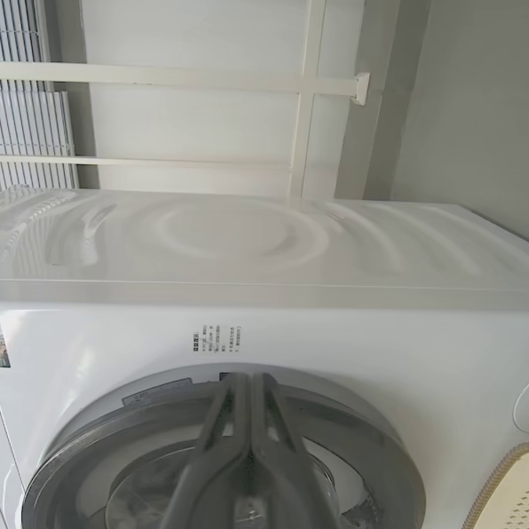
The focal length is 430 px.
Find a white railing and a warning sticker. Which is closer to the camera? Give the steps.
White railing: at (307, 85), depth ≈ 95.9 cm
Warning sticker: at (217, 338), depth ≈ 40.5 cm
Comparison: 40.5 < 95.9
Closer to the camera: warning sticker
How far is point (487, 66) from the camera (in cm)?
68.4
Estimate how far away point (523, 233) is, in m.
0.604
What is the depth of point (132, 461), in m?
0.455
